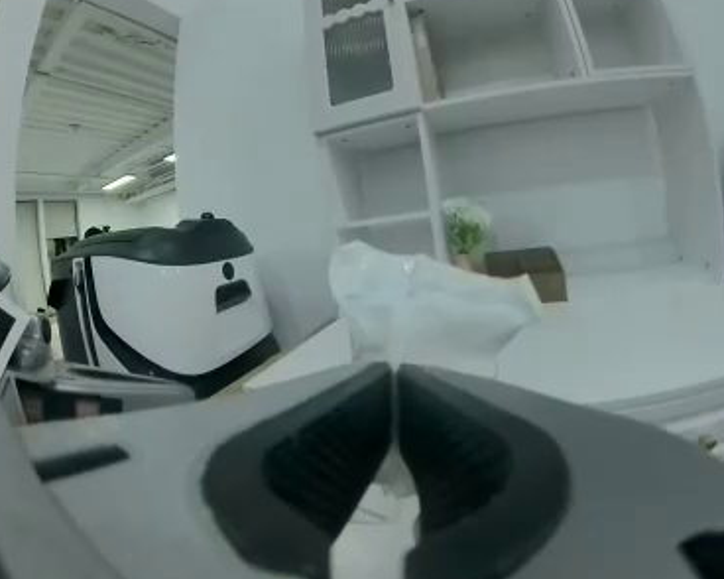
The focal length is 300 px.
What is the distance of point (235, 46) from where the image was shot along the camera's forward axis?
1.025 metres

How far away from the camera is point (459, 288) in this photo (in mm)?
123

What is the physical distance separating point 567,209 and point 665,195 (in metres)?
0.326

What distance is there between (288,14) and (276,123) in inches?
18.88

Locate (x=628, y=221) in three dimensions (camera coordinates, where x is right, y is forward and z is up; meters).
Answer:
(0.778, 0.651, 0.163)

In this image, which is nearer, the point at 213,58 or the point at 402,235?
the point at 402,235

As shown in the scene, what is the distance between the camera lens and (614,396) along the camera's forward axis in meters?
0.284

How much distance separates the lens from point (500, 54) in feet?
2.136

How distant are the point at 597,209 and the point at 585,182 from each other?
90 millimetres

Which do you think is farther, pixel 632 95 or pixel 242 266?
pixel 242 266

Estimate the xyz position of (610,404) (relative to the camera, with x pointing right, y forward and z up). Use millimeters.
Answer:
(284, 281, -153)

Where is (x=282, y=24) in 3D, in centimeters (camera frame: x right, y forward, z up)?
(-37.0, 91.0, 105.1)

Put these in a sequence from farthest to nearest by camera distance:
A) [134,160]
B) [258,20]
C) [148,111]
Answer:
[134,160], [148,111], [258,20]

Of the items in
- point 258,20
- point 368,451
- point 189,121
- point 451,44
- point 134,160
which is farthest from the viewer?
point 134,160

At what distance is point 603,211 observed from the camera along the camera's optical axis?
676 millimetres

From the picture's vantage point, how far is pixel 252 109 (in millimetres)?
1060

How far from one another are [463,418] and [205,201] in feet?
4.849

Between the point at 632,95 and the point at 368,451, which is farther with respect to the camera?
the point at 632,95

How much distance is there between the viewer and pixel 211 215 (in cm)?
84.7

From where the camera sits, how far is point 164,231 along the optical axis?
719 millimetres

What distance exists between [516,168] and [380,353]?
2.777ft

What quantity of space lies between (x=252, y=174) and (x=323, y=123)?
566 millimetres

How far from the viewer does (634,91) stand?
445 mm
